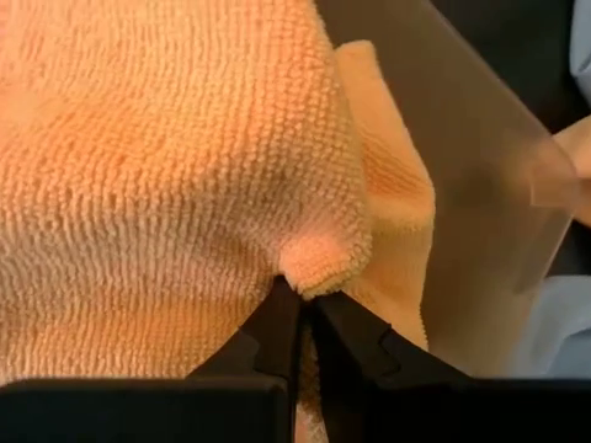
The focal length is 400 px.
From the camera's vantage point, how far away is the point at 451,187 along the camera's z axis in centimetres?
25.1

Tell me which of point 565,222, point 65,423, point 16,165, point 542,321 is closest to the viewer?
point 65,423

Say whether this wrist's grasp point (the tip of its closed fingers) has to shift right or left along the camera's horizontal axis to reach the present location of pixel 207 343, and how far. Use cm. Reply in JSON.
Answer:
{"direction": "left", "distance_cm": 2.5}

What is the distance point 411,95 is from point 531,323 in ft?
0.459

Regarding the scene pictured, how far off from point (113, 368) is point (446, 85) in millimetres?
238

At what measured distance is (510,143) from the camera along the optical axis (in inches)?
10.64

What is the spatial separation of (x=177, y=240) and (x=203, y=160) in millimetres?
20

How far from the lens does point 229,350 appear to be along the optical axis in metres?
0.066

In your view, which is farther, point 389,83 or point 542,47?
point 542,47

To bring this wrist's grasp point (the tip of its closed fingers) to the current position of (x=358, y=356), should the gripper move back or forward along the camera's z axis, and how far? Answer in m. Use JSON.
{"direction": "back", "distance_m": 0.045}

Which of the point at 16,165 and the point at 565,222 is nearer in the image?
the point at 16,165

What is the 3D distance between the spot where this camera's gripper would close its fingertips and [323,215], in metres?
0.027

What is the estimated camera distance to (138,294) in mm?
99

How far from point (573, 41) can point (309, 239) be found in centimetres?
29.7

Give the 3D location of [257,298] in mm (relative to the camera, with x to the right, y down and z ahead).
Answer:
(-10, 20, 104)

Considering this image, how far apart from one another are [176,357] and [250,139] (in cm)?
5.9

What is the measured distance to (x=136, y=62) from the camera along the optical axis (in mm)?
97

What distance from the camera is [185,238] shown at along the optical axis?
0.305ft

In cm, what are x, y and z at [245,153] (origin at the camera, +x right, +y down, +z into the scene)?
(-1.1, -1.5, 8.7)

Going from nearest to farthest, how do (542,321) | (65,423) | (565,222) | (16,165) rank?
(65,423)
(16,165)
(542,321)
(565,222)

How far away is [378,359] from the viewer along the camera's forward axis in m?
0.064

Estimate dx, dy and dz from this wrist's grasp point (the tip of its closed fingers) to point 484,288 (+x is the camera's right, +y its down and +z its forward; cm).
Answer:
(11.6, 2.2, 14.8)

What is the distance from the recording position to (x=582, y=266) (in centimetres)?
29.4

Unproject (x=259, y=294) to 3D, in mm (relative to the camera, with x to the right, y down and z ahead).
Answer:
(-10, 19, 104)

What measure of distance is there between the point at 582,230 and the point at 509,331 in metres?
0.131

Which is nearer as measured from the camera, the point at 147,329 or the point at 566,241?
the point at 147,329

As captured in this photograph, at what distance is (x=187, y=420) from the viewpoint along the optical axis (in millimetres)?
35
